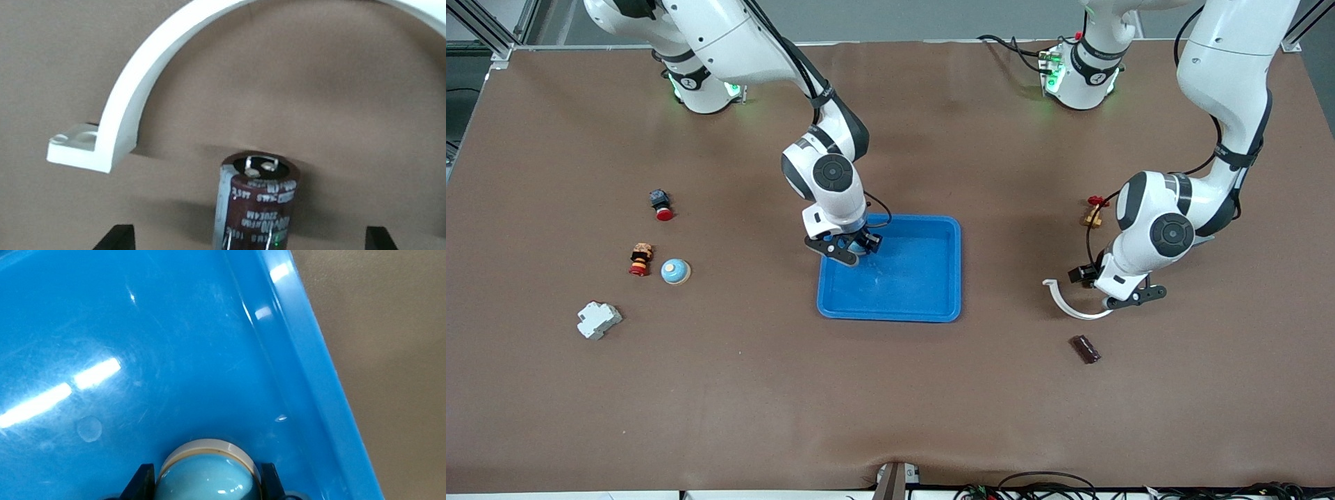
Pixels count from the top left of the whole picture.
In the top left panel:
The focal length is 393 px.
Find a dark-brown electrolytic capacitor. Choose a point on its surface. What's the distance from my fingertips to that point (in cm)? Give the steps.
Where the fingertips would meet: at (249, 247), depth ≈ 16.4 cm
Dark-brown electrolytic capacitor: at (253, 222), depth ≈ 13.8 cm
Forward = object depth - fingertip depth = 13.8 - 16.4 = -2.6 cm
Right of the fingertips ≈ 0.3 cm
Down from the fingertips ≈ -1.9 cm
Distance = √(forward² + right² + down²) = √((-2.6)² + 0.3² + (-1.9)²) = 3.2 cm
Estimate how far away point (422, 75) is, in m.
0.147
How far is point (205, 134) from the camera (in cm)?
16.2
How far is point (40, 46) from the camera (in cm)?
15.9
